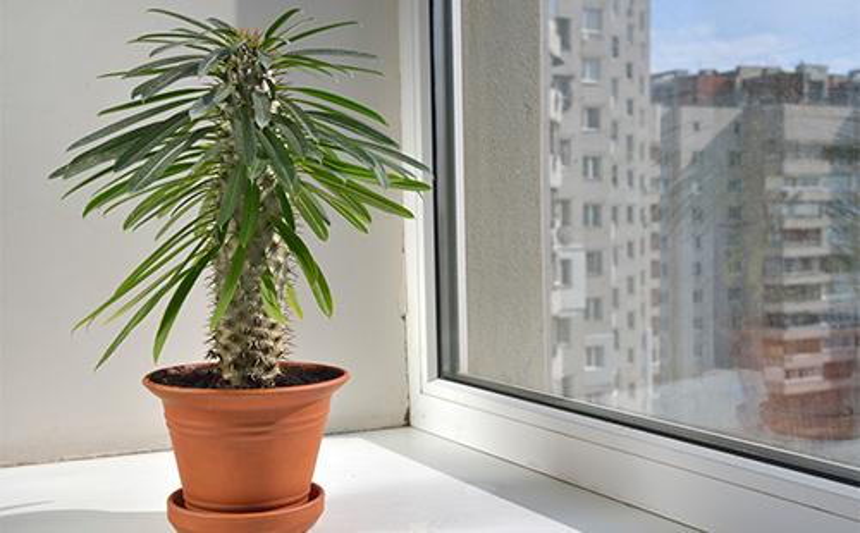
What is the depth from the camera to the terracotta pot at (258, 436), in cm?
100.5
